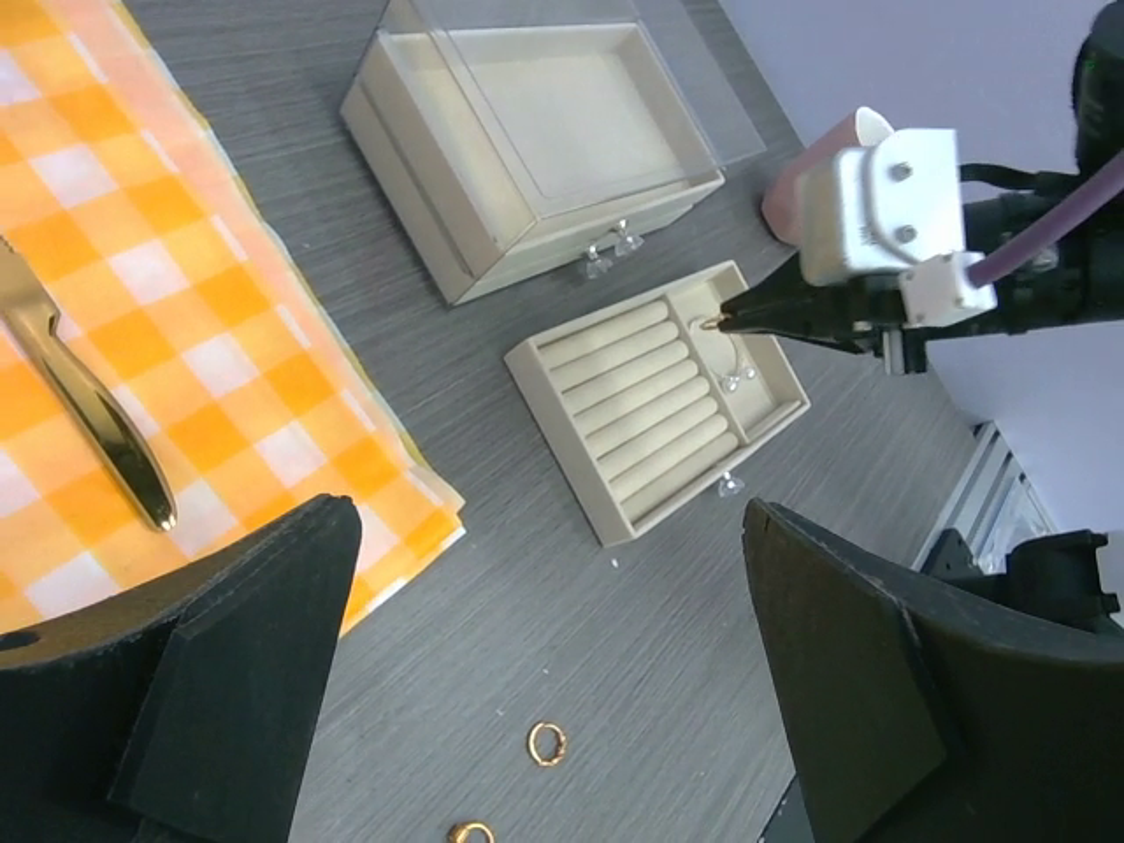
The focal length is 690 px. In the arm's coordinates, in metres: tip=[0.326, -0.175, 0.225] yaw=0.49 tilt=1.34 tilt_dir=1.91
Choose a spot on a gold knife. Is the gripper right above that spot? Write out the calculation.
Gold knife: at (28, 308)
Where the gripper would land: (303, 622)
Error right in the image ≈ -0.130 m
Error up in the image ≈ 0.117 m
Image right, in the arm's axes = (cos(yaw), sin(yaw)) = (cos(0.49), sin(0.49)) = (0.882, 0.471)
Image up, in the arm's axes = (-sin(yaw), cos(yaw)) = (-0.471, 0.882)
Move = error right × image right + error up × image up = -0.130 × (0.882, 0.471) + 0.117 × (-0.471, 0.882) = (-0.170, 0.042) m
Goal = tip + move = (0.326, -0.175) + (-0.170, 0.042) = (0.156, -0.133) m
Length of the move = √((-0.170)² + 0.042²) = 0.175 m
Lined up (within 0.02 m)? 0.175 ≥ 0.02, so no
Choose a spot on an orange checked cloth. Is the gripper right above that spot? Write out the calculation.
Orange checked cloth: at (188, 308)
Where the gripper would land: (303, 622)
Error right in the image ≈ -0.074 m
Error up in the image ≈ 0.137 m
Image right, in the arm's axes = (cos(yaw), sin(yaw)) = (cos(0.49), sin(0.49)) = (0.882, 0.471)
Image up, in the arm's axes = (-sin(yaw), cos(yaw)) = (-0.471, 0.882)
Move = error right × image right + error up × image up = -0.074 × (0.882, 0.471) + 0.137 × (-0.471, 0.882) = (-0.130, 0.086) m
Goal = tip + move = (0.326, -0.175) + (-0.130, 0.086) = (0.196, -0.089) m
Length of the move = √((-0.130)² + 0.086²) = 0.156 m
Lined up (within 0.02 m)? 0.156 ≥ 0.02, so no
